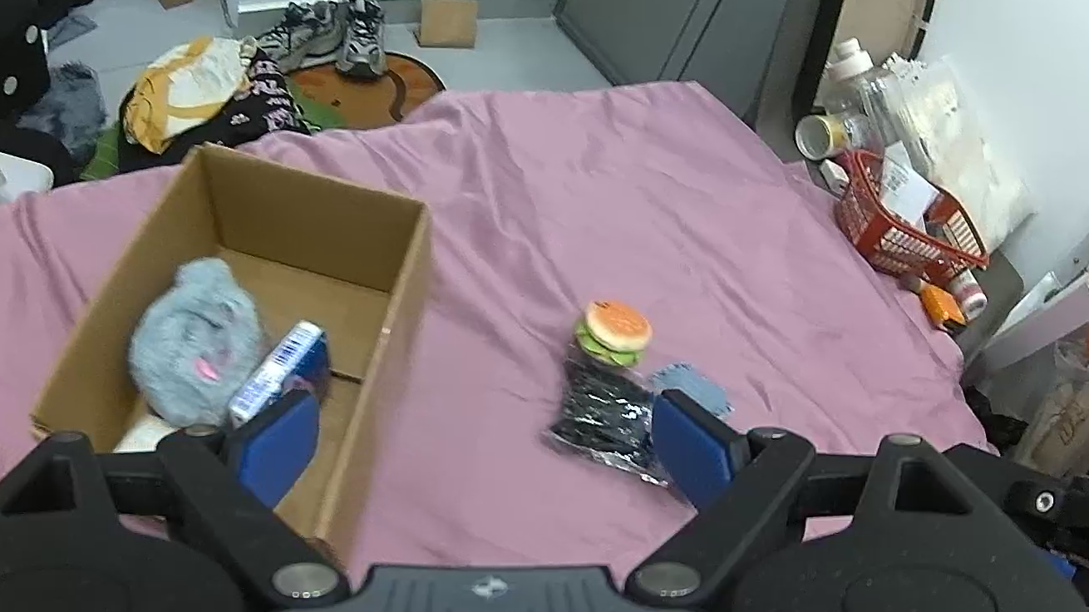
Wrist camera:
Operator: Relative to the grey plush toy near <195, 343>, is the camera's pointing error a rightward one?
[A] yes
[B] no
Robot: A
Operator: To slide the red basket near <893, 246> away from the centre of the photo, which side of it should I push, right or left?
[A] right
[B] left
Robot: B
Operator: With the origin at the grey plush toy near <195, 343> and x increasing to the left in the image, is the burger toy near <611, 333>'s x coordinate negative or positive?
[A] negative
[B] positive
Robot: A
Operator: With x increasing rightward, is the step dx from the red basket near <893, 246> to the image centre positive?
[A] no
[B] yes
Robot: A
